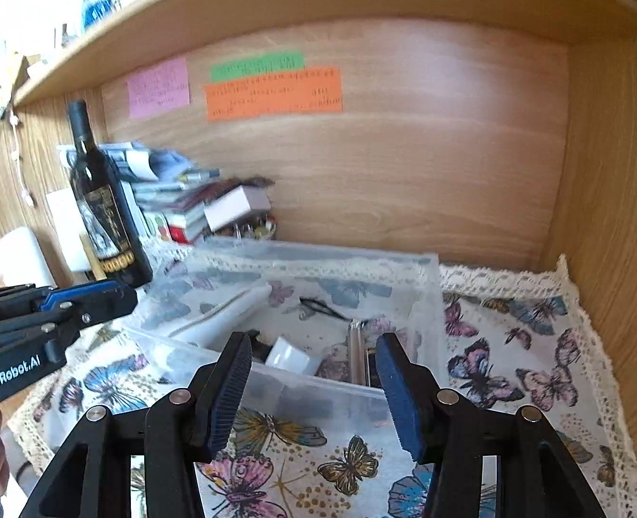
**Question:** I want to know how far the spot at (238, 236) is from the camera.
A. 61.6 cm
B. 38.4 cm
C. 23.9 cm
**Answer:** B

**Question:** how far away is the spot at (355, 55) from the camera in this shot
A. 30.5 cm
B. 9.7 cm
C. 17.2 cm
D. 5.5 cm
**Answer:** A

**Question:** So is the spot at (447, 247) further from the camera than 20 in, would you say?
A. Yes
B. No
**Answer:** B

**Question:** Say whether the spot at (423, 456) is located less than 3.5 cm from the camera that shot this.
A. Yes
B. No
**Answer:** B

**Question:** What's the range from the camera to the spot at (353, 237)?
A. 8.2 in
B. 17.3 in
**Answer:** B

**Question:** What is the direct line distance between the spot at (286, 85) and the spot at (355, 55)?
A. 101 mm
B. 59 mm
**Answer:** A

